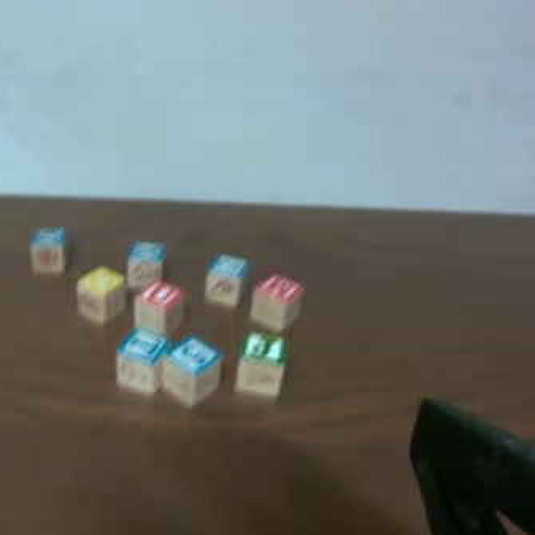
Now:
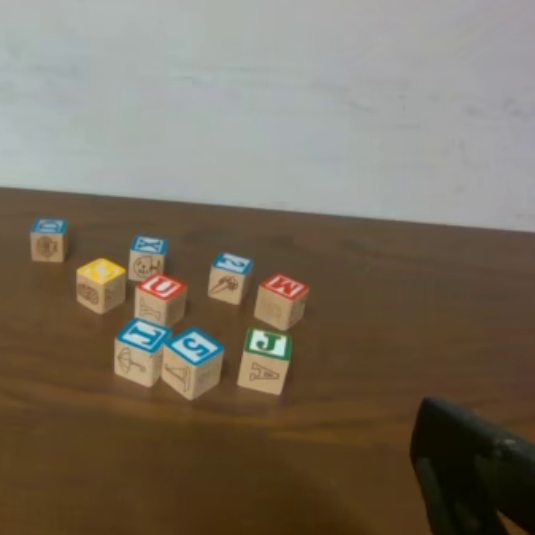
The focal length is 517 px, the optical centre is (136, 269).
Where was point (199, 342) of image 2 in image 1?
[198, 348]
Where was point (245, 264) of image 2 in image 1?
[241, 265]
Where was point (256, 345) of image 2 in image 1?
[252, 350]
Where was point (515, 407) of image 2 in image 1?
[505, 397]
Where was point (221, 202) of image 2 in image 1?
[217, 200]
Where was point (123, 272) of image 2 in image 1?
[122, 280]
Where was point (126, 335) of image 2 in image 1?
[128, 346]
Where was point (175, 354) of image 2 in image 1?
[175, 363]
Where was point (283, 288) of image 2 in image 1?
[278, 288]
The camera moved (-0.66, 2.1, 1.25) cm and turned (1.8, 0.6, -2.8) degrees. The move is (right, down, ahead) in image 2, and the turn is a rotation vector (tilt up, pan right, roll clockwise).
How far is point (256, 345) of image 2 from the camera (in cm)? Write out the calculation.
Same point in image 1: (252, 350)
Lens distortion: small
Corrected for the turn = (252, 350) rotated by (-1.8, -0.6, 2.8) degrees = (242, 372)
Parallax in y = 372 − 345 = 27 px
Pixels from centre = 372 − 269 = 103 px
Depth = (focal length × move down − pixels from centre × move ahead) / parallax = (517 × 2.1 − 103 × 1.25) / 27 = (1085.7 − 128.75) / 27 = 956.95 / 27 = 35.4 cm
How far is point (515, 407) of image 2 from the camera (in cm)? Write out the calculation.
Same point in image 1: (505, 397)
Lens distortion: too large to triangulate
Estimated depth ≈ 35.1 cm
